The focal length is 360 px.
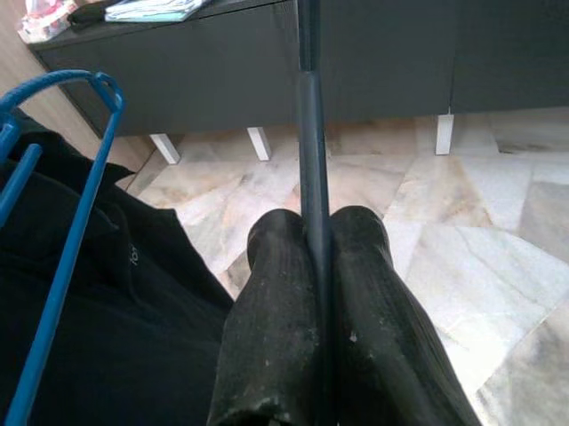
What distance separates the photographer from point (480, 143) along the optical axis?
1050mm

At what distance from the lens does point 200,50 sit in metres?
0.891

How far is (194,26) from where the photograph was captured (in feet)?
2.785

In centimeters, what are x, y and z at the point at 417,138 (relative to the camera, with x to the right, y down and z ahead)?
(41.6, -24.4, 112.9)

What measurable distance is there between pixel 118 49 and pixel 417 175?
2.926 feet

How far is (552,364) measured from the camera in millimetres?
667

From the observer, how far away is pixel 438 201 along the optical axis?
3.158ft

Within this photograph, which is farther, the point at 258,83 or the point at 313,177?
the point at 258,83

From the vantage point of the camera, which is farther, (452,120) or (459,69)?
(452,120)

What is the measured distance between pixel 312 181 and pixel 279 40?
2.760 feet

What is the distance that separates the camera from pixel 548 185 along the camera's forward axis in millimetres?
908

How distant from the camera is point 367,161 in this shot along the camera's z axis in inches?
44.18

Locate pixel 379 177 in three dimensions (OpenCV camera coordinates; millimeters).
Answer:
(279, -116, 1070)

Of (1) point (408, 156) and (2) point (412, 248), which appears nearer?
(2) point (412, 248)

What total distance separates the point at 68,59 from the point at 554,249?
1.351 metres

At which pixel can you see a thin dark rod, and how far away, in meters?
[307,133], 0.092 meters

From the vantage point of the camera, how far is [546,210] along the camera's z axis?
34.19 inches

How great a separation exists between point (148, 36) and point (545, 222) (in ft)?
3.533
